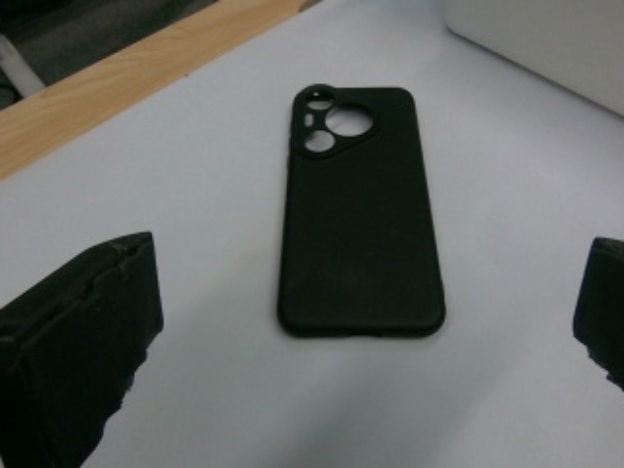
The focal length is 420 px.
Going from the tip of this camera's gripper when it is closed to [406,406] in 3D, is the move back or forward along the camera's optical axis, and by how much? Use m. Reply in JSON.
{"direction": "forward", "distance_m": 0.063}

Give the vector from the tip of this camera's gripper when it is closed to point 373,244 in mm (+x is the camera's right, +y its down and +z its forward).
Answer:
(16, -1, 95)

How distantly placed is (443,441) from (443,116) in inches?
7.46

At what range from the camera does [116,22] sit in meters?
1.474

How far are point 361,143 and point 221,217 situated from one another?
0.295 ft

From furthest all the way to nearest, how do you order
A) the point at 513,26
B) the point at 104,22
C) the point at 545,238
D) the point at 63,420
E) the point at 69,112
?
the point at 104,22 > the point at 69,112 > the point at 513,26 > the point at 545,238 > the point at 63,420

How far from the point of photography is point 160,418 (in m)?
0.179

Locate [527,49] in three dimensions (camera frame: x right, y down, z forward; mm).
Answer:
(141, -121, 270)

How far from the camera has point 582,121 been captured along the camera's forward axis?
0.256m

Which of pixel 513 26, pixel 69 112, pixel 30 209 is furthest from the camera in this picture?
pixel 69 112

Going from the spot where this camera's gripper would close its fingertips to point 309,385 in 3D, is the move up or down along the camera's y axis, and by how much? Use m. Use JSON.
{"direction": "down", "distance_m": 0.059}

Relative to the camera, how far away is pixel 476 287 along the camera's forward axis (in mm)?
202

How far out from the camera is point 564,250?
21.0 centimetres

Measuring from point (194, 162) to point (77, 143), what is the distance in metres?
0.081

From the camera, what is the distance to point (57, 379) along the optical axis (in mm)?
61

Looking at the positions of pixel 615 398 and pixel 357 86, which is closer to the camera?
pixel 615 398

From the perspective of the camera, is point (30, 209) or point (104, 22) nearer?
point (30, 209)

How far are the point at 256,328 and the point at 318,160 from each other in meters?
0.099

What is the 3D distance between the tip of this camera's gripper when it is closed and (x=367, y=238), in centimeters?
9.8

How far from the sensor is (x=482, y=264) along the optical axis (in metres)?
0.209

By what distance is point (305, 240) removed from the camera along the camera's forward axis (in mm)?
211

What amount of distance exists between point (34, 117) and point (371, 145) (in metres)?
0.252

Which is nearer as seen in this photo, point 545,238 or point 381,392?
point 381,392

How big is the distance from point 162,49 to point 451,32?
0.232 metres

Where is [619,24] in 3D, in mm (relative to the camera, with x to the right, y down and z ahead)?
(167, -114, 222)

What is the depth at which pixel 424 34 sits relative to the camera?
0.313 meters

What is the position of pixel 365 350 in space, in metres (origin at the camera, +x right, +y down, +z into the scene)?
(0.024, 0.052, 0.189)
